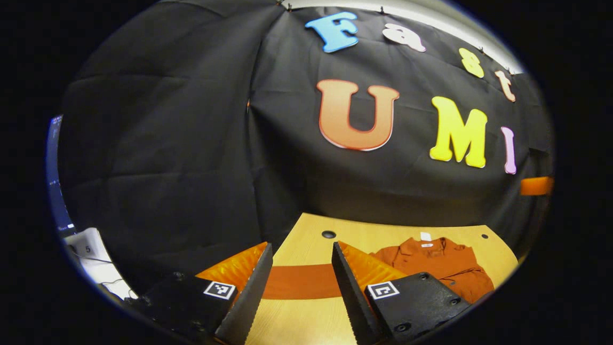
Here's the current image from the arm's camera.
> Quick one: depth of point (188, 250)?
I'd say 48.2 cm.
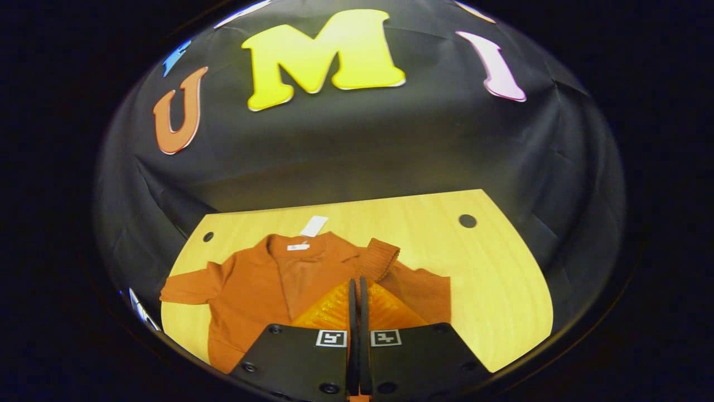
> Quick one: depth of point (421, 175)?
I'd say 46.5 cm.
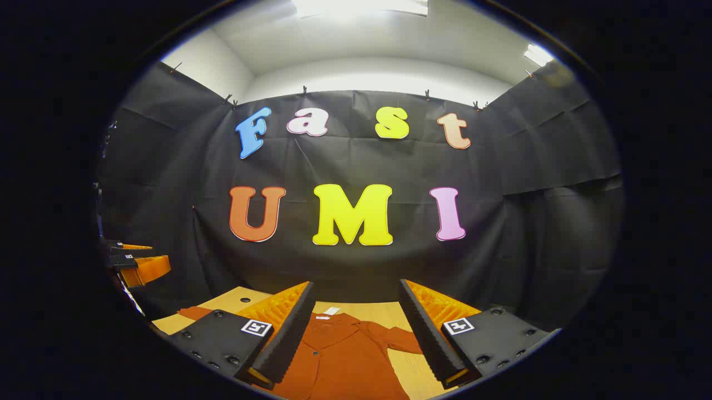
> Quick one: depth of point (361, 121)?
I'd say 90.8 cm.
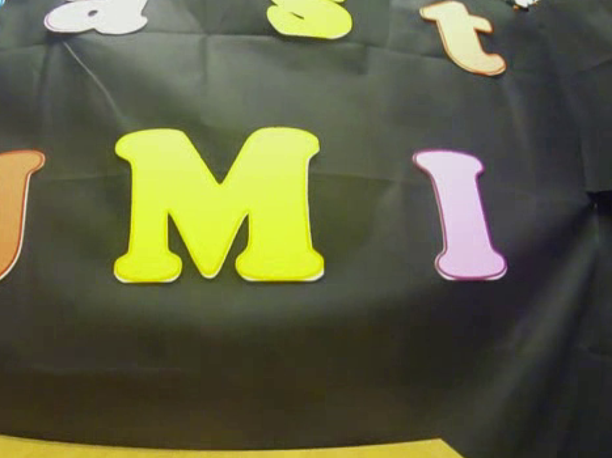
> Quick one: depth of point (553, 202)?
I'd say 88.4 cm.
